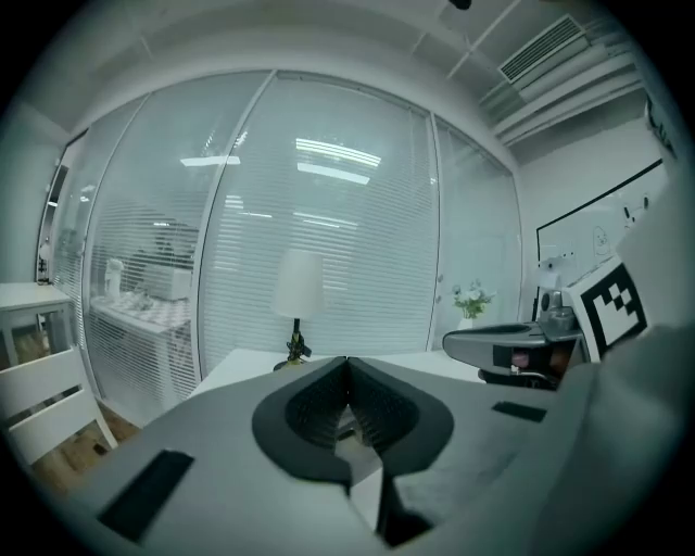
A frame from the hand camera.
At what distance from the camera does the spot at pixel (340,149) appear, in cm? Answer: 66cm
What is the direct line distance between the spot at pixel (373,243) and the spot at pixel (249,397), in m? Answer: 0.69m
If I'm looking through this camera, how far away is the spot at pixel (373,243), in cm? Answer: 70cm
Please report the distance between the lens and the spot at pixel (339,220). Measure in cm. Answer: 66cm
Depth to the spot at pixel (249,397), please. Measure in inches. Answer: 2in
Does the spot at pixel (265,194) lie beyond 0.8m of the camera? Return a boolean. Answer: false
